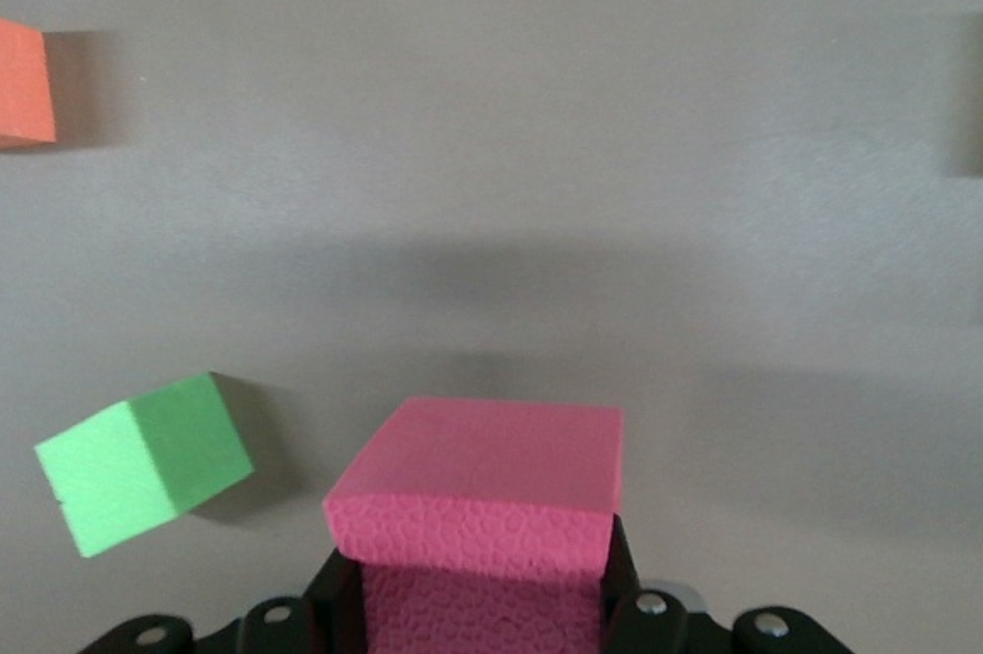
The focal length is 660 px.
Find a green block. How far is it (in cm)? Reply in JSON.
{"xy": [158, 451], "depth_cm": 30.5}
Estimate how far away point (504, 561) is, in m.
0.128
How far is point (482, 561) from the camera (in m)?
0.129
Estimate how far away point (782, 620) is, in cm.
10.5
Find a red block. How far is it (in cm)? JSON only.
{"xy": [19, 112], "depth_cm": 34.2}
